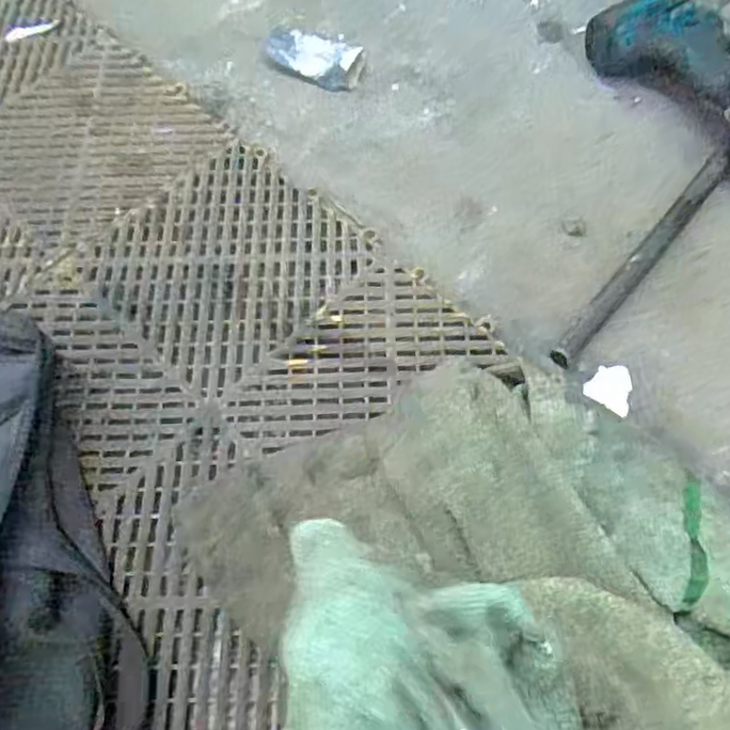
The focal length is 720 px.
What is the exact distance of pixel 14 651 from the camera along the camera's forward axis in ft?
1.425

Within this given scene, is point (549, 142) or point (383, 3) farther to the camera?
point (383, 3)

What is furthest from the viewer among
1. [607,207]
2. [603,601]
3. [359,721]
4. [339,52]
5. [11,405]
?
[339,52]

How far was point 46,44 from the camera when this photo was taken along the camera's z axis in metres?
0.730

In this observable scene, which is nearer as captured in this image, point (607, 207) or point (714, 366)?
point (714, 366)

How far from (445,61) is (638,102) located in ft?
0.627

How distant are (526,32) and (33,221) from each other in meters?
0.513

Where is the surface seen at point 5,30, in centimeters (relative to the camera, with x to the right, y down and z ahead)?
(-37.1, -34.5, 74.3)

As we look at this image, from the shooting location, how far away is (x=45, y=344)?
511 millimetres

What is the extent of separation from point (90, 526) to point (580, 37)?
63.9 cm

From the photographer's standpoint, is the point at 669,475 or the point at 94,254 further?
the point at 94,254

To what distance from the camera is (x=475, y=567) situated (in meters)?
0.425

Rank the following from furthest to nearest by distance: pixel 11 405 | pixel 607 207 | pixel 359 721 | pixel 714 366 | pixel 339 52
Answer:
pixel 339 52 → pixel 607 207 → pixel 714 366 → pixel 11 405 → pixel 359 721

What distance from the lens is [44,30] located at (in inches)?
29.18

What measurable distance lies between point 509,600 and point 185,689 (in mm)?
237

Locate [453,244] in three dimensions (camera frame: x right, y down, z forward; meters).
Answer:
(0.077, -0.106, 0.633)

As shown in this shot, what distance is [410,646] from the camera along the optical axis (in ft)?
1.029

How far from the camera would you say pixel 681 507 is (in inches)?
17.30

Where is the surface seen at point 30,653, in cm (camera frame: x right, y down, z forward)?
(-20.4, 17.6, 43.9)

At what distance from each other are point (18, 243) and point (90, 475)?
0.740 ft

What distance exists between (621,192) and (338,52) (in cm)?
30.4

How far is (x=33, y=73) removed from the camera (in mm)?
713

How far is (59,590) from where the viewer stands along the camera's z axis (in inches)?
18.26
